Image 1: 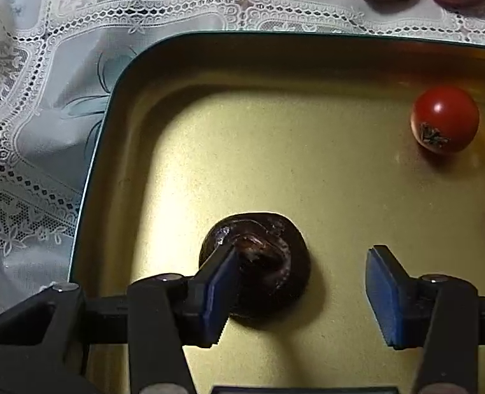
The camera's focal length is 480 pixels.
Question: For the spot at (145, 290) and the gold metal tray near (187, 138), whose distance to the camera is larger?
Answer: the gold metal tray near (187, 138)

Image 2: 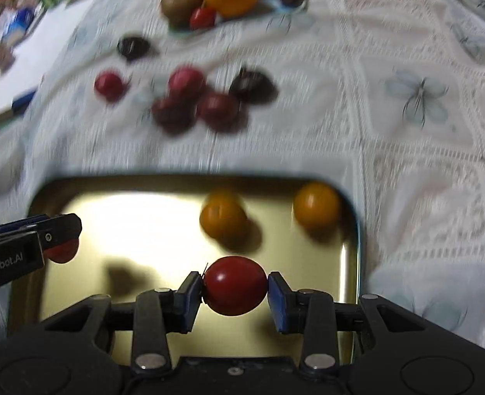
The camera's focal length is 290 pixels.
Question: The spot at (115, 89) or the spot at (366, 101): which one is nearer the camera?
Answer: the spot at (366, 101)

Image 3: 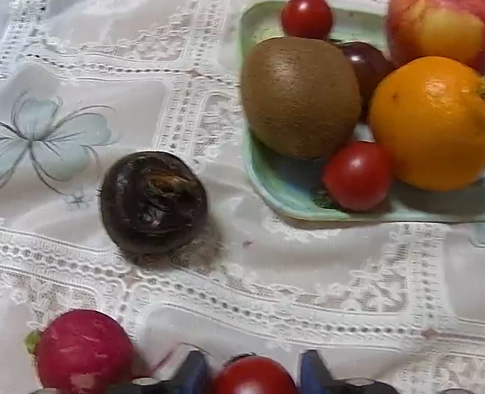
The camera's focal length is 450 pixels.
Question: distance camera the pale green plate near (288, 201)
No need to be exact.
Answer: about 21cm

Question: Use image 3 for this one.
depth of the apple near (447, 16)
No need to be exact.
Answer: about 21cm

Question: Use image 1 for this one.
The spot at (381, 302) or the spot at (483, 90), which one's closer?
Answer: the spot at (381, 302)

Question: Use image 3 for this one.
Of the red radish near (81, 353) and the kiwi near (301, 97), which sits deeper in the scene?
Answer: the kiwi

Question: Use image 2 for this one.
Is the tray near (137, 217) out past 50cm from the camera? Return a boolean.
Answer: false

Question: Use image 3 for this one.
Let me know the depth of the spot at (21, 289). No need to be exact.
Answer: about 16cm

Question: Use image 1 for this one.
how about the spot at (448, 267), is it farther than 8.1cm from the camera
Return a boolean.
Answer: true

